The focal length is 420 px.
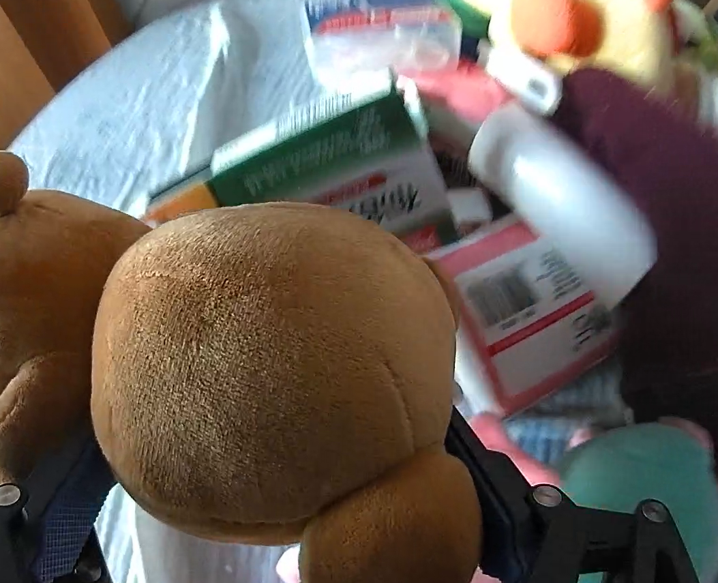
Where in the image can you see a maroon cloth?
(710, 236)

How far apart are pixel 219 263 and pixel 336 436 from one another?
0.037m

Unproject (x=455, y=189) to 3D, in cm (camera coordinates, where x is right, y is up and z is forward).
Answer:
(5.4, 5.4, 22.1)

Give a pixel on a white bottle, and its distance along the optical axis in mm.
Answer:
(560, 196), 168 mm

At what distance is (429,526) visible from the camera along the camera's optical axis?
0.066 m

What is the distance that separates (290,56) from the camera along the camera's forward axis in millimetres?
384

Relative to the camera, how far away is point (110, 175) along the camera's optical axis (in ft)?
1.032

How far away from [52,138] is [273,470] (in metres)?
0.477

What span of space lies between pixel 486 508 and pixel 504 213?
167mm

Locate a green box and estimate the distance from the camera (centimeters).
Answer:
(335, 155), 16.9 centimeters

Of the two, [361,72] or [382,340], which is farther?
[361,72]

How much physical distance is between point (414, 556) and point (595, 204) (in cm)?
15.3

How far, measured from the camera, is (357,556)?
0.064 metres

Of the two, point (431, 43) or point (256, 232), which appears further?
point (431, 43)

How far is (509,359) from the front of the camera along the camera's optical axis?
17.8 centimetres

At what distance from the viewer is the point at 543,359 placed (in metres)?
0.177

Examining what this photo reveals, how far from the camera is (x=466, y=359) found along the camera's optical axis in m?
0.183

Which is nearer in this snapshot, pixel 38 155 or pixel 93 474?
pixel 93 474

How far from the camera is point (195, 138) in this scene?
1.035 feet

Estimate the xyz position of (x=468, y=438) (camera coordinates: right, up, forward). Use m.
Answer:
(0.026, -0.034, 0.091)
